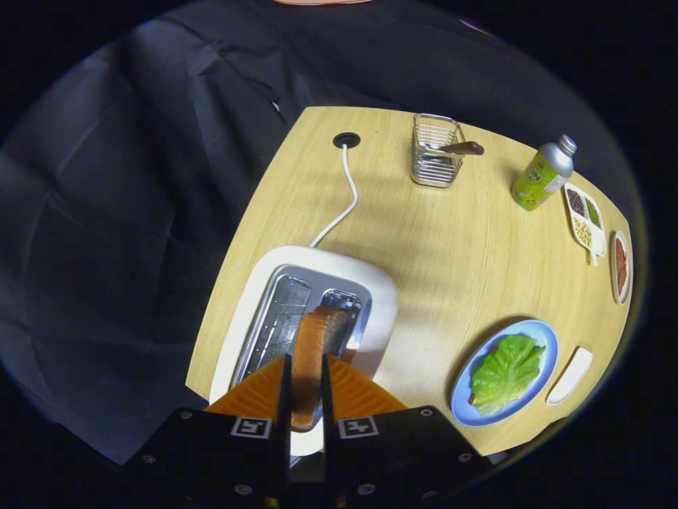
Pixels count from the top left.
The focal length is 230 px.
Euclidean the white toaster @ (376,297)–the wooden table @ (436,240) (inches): 9
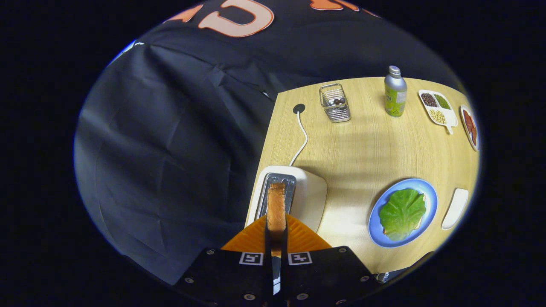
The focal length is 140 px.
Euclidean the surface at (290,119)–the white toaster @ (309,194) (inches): 16
